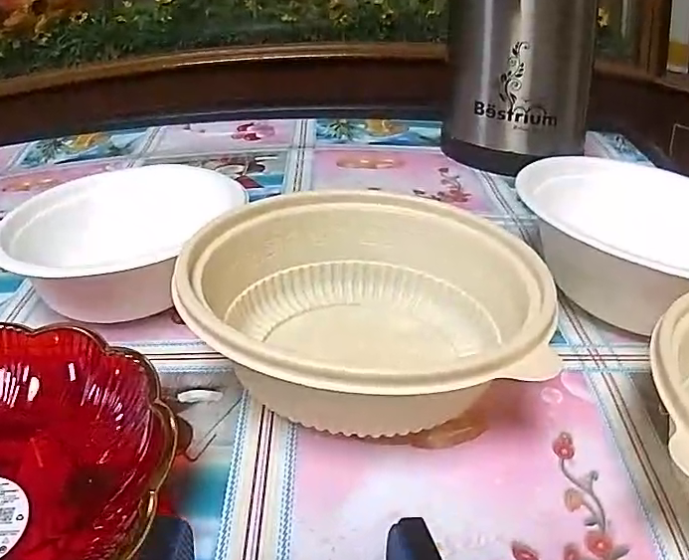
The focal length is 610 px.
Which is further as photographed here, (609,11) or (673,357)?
(609,11)

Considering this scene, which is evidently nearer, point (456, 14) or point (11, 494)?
point (11, 494)

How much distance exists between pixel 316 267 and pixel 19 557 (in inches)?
7.30

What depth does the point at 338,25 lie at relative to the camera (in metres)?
1.24

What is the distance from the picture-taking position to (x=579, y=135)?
47.8cm

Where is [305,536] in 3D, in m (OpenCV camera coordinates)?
(-0.011, 0.081, 0.181)

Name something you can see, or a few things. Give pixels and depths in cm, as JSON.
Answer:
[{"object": "large beige bowl", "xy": [359, 327], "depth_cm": 28.0}]

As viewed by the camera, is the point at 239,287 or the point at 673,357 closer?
the point at 673,357

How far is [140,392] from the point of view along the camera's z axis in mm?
202

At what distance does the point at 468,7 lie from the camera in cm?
45.4

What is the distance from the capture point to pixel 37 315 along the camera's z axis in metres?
0.29

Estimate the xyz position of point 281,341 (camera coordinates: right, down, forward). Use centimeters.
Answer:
(-2.8, 2.8, 27.2)

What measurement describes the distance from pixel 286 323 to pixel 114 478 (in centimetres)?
11.3

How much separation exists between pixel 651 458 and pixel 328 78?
45.09 inches

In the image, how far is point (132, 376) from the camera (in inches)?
8.23

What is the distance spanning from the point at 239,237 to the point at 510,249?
119 mm

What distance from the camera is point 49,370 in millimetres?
220

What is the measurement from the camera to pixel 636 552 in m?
0.17
